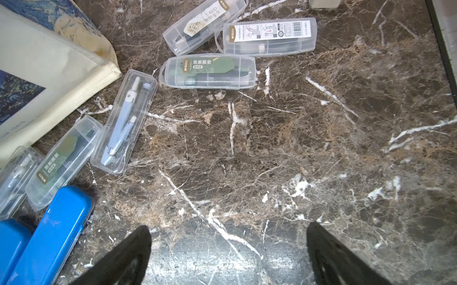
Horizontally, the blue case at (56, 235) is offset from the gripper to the left.
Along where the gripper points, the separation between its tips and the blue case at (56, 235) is 0.07 meters.
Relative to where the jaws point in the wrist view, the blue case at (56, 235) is 0.10 meters down.
